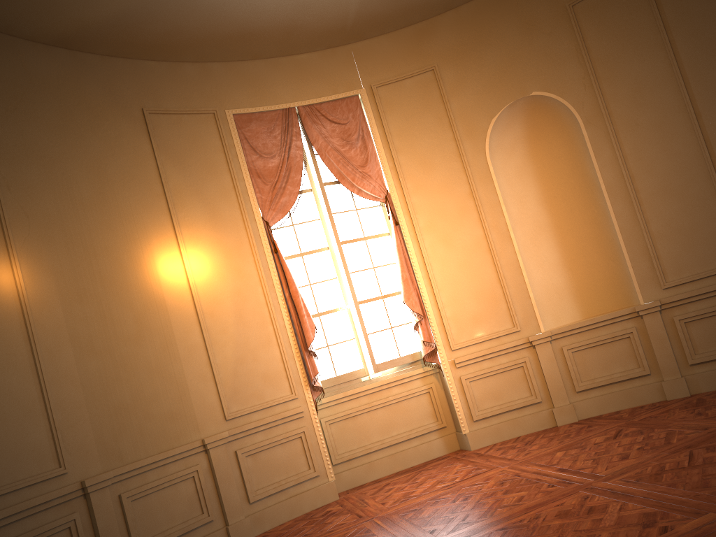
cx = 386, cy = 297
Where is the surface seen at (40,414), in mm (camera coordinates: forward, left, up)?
(4072, 2275, -769)

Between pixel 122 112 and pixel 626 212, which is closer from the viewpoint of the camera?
pixel 122 112

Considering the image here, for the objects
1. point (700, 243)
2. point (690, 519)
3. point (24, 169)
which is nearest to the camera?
point (690, 519)

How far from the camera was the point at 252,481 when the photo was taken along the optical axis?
204 inches

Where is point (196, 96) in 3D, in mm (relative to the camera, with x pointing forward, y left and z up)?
(5776, 1775, 1866)

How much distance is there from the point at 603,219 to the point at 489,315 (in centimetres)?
145

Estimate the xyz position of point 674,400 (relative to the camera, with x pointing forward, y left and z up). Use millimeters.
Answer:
(5512, -2558, -917)

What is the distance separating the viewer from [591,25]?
5742mm

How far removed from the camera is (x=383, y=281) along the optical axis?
626 cm

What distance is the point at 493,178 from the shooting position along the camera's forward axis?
614 cm

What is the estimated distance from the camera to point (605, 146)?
5.76m

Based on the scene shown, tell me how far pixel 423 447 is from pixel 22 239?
12.8ft

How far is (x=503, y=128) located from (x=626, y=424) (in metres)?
3.13

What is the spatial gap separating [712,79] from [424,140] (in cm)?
259

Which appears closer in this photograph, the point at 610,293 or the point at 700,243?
the point at 700,243

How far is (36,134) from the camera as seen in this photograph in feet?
15.3

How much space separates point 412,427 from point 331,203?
2.37 m

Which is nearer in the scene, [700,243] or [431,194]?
[700,243]

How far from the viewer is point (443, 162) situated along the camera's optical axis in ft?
20.4

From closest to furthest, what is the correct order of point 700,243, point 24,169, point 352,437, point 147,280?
point 24,169 < point 147,280 < point 700,243 < point 352,437

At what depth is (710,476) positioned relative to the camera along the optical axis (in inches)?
130

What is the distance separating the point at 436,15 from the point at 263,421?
4349mm

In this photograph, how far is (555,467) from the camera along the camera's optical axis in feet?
14.6
